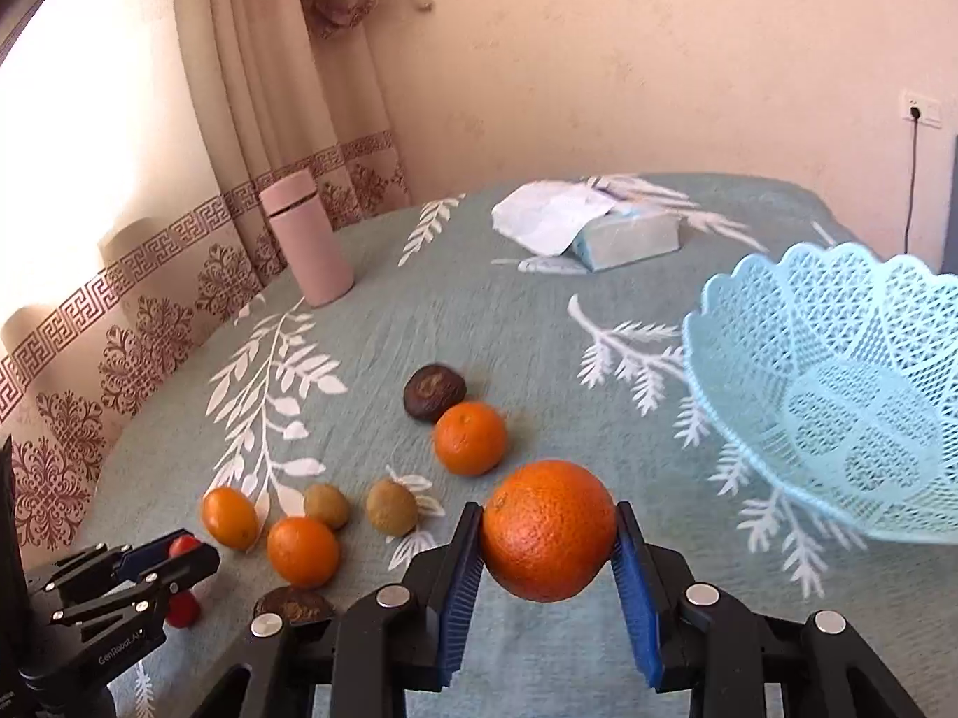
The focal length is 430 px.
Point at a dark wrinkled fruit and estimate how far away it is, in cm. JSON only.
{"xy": [434, 389], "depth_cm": 25.9}
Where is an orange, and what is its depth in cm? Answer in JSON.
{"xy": [550, 516], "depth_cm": 10.2}
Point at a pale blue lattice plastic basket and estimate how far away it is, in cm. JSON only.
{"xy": [861, 380], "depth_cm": 20.9}
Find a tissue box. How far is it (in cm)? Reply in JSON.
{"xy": [620, 238], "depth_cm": 35.3}
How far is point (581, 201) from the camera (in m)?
0.344
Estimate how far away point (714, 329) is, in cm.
21.8
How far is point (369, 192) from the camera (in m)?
0.995
